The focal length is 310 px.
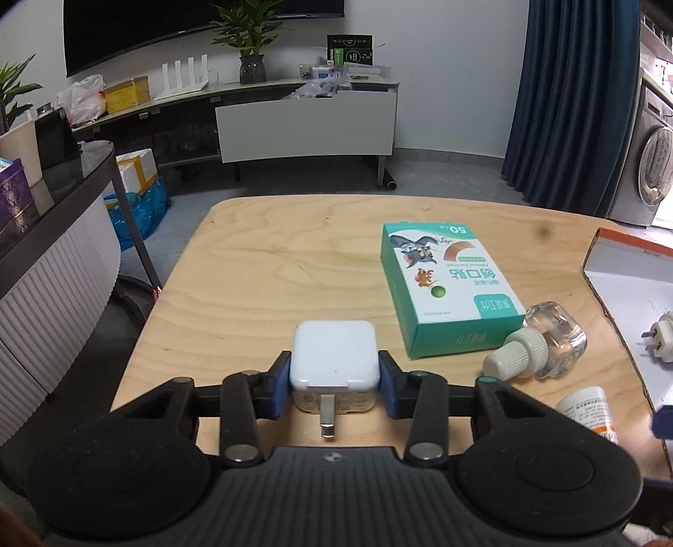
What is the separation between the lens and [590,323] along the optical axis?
19.0cm

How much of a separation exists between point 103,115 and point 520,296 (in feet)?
5.11

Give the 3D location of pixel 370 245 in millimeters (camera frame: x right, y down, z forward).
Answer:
(29, -36, 259)

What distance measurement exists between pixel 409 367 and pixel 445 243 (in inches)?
3.54

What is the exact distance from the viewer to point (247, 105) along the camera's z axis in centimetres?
86.5

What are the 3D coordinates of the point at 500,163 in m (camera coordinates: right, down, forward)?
(0.937, -0.709, 1.508)

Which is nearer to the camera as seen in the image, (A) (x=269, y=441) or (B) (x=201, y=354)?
(A) (x=269, y=441)

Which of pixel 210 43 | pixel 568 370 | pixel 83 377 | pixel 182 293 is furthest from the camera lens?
pixel 210 43

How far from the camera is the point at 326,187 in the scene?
122.6cm

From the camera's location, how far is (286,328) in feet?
0.63

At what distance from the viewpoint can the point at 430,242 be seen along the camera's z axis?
0.678 feet

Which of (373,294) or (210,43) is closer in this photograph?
(373,294)

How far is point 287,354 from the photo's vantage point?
142 millimetres

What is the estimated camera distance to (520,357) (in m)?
0.14

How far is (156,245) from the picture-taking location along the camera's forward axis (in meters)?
0.94

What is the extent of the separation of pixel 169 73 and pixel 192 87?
187 mm

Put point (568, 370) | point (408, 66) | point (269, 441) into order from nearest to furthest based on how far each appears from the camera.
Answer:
point (269, 441) < point (568, 370) < point (408, 66)

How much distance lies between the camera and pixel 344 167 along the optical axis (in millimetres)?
1386

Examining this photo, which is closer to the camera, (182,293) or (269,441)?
(269,441)

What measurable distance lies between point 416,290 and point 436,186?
1.28m

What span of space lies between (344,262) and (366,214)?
81 mm

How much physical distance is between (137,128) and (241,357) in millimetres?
1253

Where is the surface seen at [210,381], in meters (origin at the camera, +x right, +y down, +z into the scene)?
(-0.070, 0.052, 0.160)
